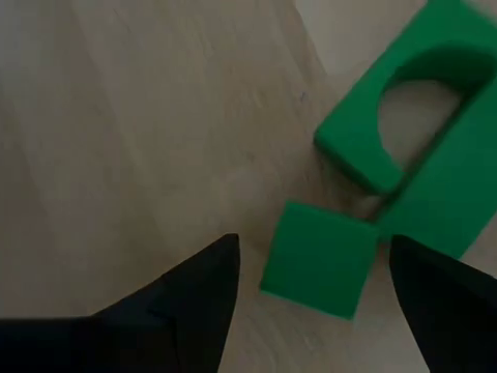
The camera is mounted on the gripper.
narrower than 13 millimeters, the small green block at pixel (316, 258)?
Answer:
no
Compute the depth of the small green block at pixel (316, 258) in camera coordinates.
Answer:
10 centimeters
